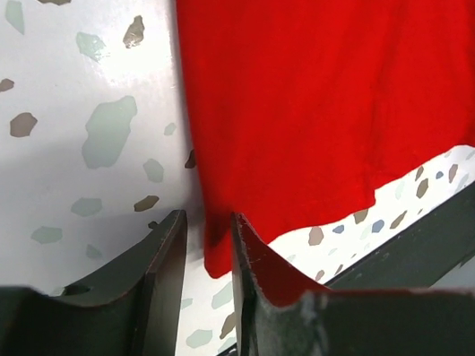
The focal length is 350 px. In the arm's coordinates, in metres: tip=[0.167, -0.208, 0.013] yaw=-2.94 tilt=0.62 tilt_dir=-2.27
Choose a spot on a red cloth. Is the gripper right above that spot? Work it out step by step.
Red cloth: at (339, 61)
Spot straight below the gripper: (204, 213)
Gap right in the image ~ 0.071 m
Gap up in the image ~ 0.057 m
Image right, in the arm's axes = (cos(yaw), sin(yaw)) = (cos(-2.94), sin(-2.94)) = (-0.980, -0.200)
Image up, in the arm's axes = (-sin(yaw), cos(yaw)) = (0.200, -0.980)
Move = gap right * image right + gap up * image up = 0.071 * (-0.980, -0.200) + 0.057 * (0.200, -0.980) = (-0.058, -0.070) m
Goal = tip + move = (0.167, -0.208) + (-0.058, -0.070) = (0.109, -0.278) m
Distance to move = sqrt((-0.058)**2 + (-0.070)**2) = 0.091 m
Lined up (within 0.02 m)? 0.091 >= 0.02, so no
